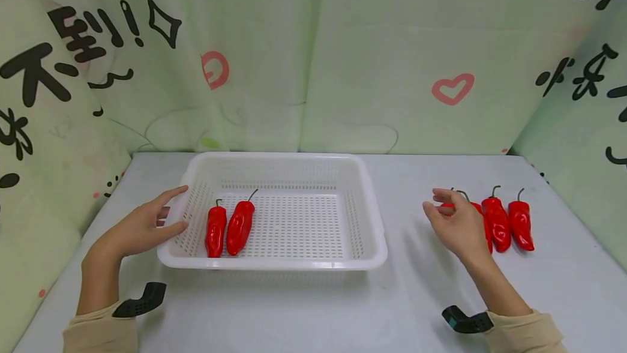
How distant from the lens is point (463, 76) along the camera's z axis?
2.048 ft

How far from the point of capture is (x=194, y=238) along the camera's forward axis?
0.516 meters

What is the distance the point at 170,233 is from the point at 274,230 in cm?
20.5

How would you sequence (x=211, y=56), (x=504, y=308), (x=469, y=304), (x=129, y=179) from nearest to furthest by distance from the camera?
(x=504, y=308)
(x=469, y=304)
(x=211, y=56)
(x=129, y=179)

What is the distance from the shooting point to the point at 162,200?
1.488 feet

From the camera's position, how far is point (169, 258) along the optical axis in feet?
1.389

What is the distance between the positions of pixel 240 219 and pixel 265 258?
9.4cm

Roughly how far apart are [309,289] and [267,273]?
7.8cm

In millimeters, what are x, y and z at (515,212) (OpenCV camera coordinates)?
(407, 81, 628)

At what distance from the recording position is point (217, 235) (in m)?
0.523

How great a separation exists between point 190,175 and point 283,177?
19.3cm

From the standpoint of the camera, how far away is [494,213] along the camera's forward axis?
0.617 metres

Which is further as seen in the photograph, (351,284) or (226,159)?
(226,159)

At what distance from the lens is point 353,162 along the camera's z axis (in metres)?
0.590

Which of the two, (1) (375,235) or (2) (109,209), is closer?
(1) (375,235)

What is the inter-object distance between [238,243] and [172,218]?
0.124m

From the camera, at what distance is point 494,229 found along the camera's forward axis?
0.597 m

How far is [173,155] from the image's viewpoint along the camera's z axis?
73.3cm

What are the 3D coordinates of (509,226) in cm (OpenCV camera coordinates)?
(38.5, 10.9, 60.8)

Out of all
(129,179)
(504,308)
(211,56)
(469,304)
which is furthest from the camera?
(129,179)

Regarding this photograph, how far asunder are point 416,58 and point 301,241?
0.461m

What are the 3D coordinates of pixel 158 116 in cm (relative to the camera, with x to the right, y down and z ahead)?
(-36.9, -15.8, 66.6)
